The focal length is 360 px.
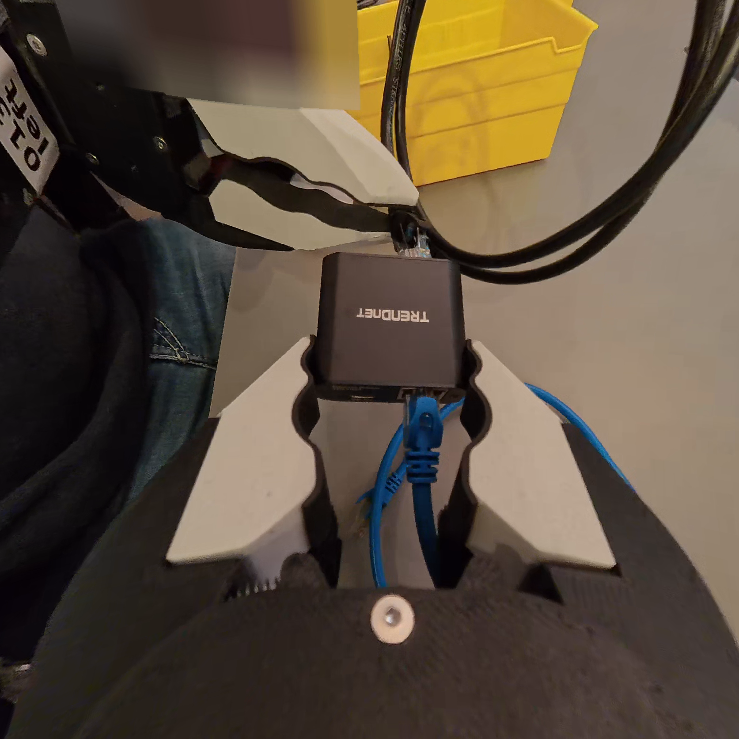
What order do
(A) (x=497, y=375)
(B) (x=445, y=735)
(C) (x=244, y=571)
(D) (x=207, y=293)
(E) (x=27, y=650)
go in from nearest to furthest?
(B) (x=445, y=735) → (C) (x=244, y=571) → (A) (x=497, y=375) → (E) (x=27, y=650) → (D) (x=207, y=293)

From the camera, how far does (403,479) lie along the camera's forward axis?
0.21 meters

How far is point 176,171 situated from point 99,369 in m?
0.18

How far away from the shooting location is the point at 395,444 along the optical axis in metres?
0.21

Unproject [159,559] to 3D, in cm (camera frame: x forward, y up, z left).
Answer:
(6.2, -3.2, 3.5)

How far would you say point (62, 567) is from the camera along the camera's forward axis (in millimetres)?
232

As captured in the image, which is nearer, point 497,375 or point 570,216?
point 497,375

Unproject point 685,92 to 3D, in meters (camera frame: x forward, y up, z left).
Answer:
(0.089, 0.072, -0.084)

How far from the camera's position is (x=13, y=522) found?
20.7cm

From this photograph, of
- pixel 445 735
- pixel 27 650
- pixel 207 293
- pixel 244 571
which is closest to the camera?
pixel 445 735

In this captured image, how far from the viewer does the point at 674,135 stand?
89 millimetres

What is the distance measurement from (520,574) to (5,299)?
304mm

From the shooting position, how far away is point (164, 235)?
39.7 centimetres

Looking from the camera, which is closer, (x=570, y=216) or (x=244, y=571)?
(x=244, y=571)

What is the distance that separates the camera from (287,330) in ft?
0.99

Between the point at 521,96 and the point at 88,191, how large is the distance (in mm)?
528

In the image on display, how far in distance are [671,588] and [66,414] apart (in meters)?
0.30

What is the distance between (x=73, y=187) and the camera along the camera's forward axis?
470 millimetres

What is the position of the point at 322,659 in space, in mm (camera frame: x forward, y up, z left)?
(46, -37, 6)

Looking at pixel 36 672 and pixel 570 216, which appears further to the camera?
pixel 570 216

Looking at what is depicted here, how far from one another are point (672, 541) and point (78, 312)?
338 millimetres

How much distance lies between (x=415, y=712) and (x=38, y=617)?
0.29 meters

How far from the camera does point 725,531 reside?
0.546 feet
